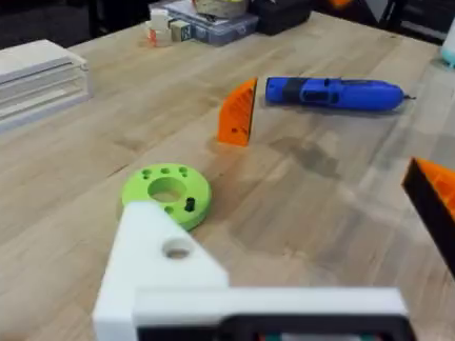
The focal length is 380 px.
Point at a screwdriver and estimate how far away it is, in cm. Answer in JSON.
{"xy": [334, 95], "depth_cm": 55.1}
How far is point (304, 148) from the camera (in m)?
0.491
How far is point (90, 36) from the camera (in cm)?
286.9
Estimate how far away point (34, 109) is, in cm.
49.4
